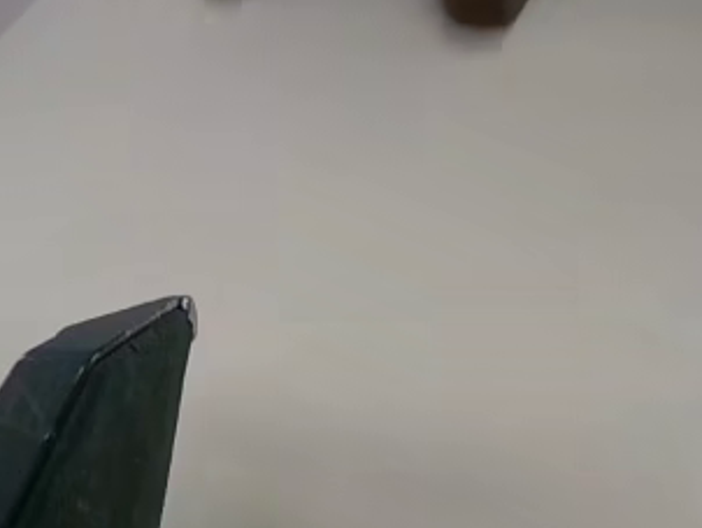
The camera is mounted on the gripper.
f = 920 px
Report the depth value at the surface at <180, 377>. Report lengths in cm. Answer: approximately 10.0 cm
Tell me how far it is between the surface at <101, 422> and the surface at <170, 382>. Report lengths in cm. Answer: approximately 1.9 cm
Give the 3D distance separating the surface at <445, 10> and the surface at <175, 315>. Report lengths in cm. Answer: approximately 20.2 cm
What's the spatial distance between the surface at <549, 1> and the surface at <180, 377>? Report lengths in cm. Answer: approximately 20.9 cm
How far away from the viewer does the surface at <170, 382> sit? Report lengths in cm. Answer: approximately 9.6 cm
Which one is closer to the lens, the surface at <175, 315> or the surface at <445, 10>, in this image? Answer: the surface at <175, 315>
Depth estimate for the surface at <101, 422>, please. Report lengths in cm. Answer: approximately 7.7 cm
